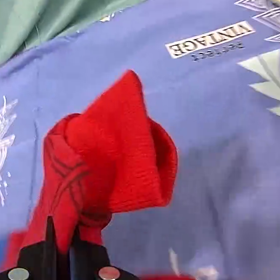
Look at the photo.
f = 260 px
Operator: Okay, the point at (249,239) versus the point at (34,92): which one's closer to the camera?
1) the point at (34,92) 2) the point at (249,239)
Robot: 2
Operator: Could you estimate how far the point at (187,277) is from the camera?
1) 8.6 inches 2) 17.2 inches 3) 12.1 inches 4) 6.1 inches
Robot: 1
Operator: How far off is the point at (3,33) from whoever took this picture?
1) 21.4 inches 2) 14.6 inches 3) 10.0 inches
Robot: 1
Operator: The point at (34,92) from the point at (249,239), distance?
1) 18.5 inches 2) 40.9 inches 3) 27.5 inches 4) 60.9 inches
Robot: 1
Operator: Distance of the point at (191,96) from the lens?
1) 1.7 inches 2) 14.7 inches 3) 3.5 inches 4) 7.2 inches
Robot: 2
Operator: what is the distance from camera to the point at (221,102) minus the distance to the point at (44,273)
1) 5.4 inches 2) 10.9 inches
Robot: 2
